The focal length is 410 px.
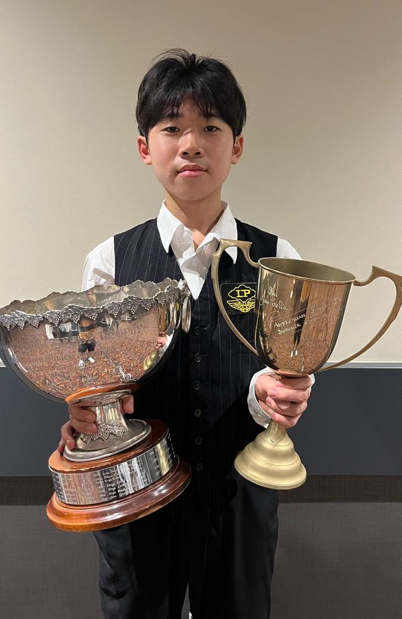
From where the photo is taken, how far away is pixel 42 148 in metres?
0.98

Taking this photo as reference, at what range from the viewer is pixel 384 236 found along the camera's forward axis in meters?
1.03

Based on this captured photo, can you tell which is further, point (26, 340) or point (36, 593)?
point (36, 593)

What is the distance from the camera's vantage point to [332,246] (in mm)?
1021

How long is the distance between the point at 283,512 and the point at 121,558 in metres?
0.58

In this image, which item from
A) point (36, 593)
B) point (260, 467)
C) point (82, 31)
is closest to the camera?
point (260, 467)

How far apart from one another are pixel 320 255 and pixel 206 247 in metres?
0.43

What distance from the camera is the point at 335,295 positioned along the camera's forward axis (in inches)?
20.0

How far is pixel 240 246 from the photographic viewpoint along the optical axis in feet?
1.75

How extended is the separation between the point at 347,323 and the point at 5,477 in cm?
99

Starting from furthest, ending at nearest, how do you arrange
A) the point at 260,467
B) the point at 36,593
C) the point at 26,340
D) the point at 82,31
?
the point at 36,593
the point at 82,31
the point at 260,467
the point at 26,340

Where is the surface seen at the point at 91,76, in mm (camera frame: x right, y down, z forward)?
(-250, -534, 948)

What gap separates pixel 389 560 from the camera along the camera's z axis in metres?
1.17

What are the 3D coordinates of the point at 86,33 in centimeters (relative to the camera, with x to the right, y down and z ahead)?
(-26, -62, 93)

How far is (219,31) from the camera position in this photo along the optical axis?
36.7 inches

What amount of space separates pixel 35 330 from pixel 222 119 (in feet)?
1.44

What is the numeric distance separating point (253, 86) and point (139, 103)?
0.39m

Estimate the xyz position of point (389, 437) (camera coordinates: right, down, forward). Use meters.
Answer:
(0.47, 0.32, 1.04)

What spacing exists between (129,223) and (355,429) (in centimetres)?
76

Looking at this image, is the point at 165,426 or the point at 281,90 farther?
the point at 281,90

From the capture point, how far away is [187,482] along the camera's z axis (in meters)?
0.60

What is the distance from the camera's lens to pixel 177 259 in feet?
2.35

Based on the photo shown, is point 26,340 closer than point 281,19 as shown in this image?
Yes
